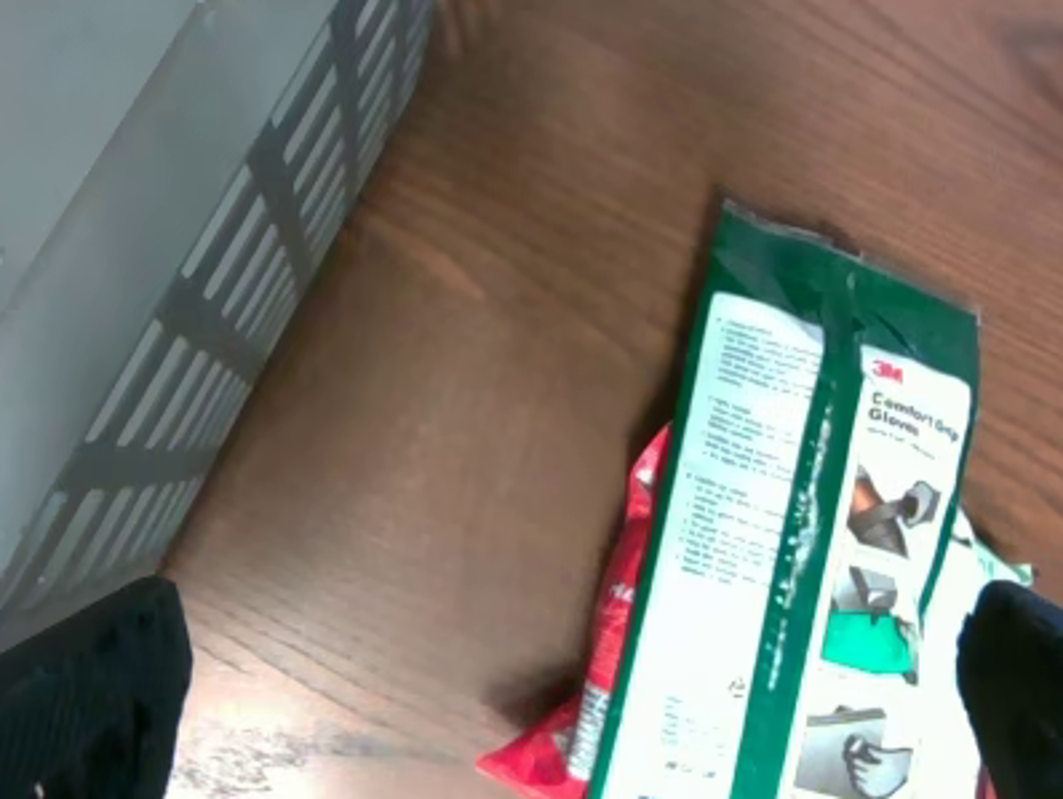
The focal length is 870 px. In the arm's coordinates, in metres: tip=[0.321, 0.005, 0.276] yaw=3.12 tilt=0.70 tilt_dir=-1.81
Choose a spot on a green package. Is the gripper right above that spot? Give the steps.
Green package: pixel (765, 709)
Spot straight below the gripper: (444, 547)
Error right in the picture ≈ 0.121 m
Error up in the picture ≈ -0.058 m
Picture right, in the arm's axes = (cos(yaw), sin(yaw)) = (cos(3.12), sin(3.12)) = (-1.000, 0.022)
Picture up, in the arm's axes = (-sin(yaw), cos(yaw)) = (-0.022, -1.000)
Move = error right * picture right + error up * picture up = 0.121 * (-1.000, 0.022) + (-0.058) * (-0.022, -1.000) = (-0.120, 0.061) m
Goal = tip + move = (0.321, 0.005) + (-0.120, 0.061) = (0.201, 0.066) m
Length of the move = sqrt((-0.120)^2 + 0.061^2) = 0.135 m
Lined up (within 0.02 m)? 0.135 >= 0.02, so no
